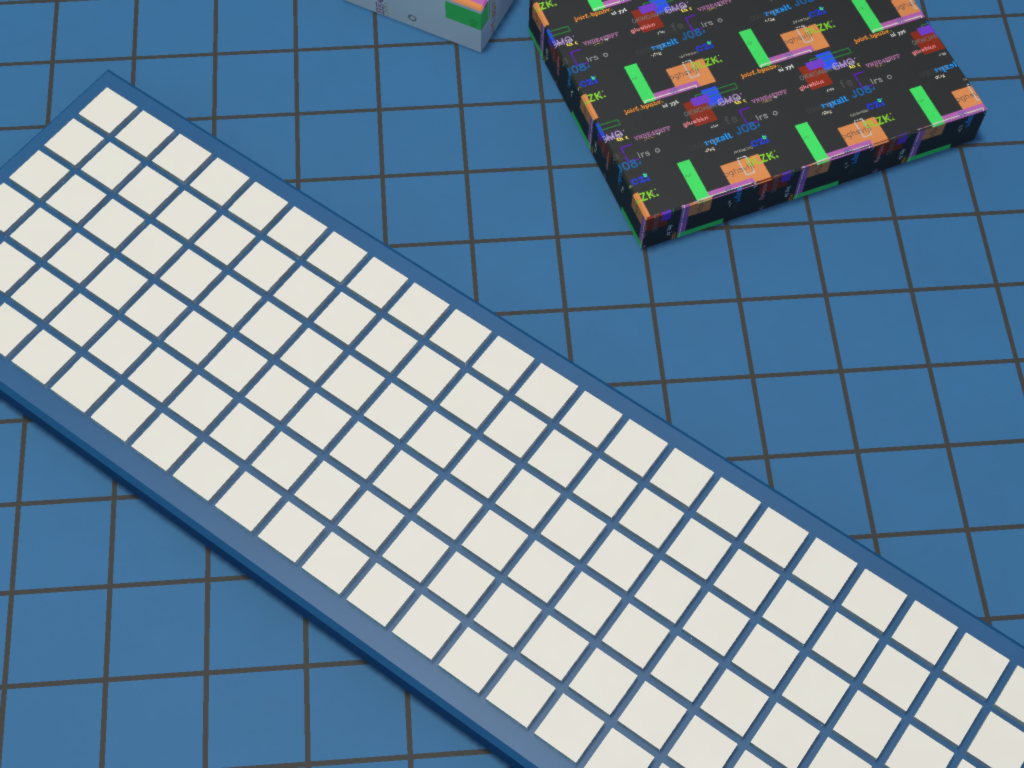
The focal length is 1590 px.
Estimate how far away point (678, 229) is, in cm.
61.0
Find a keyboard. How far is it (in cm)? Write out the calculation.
Location: (456, 480)
Edges: (383, 672), (576, 365)
Span in the image = sqrt((576 - 383)^2 + (672 - 365)^2) = 363 px
True span: about 13.1 cm
Distance = focal length * true span / span in the image = 1590 * 13.1 / 363 = 57.4 cm
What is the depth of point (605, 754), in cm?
50.1
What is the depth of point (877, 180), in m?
0.63
